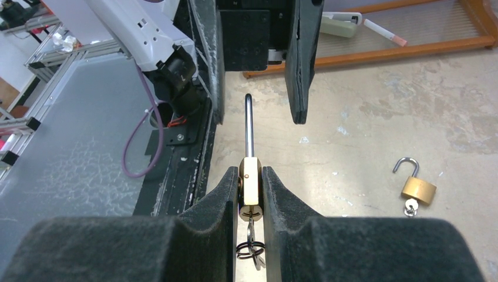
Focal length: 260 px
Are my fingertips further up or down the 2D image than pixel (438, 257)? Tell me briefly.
In the 2D image, the fingertips appear further up.
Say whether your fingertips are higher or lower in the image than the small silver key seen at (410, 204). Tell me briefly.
The fingertips are higher in the image.
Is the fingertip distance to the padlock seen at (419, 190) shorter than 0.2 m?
Nope
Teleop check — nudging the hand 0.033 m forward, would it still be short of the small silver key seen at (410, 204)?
Yep
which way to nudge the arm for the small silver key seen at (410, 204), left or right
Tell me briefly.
Looks like right.
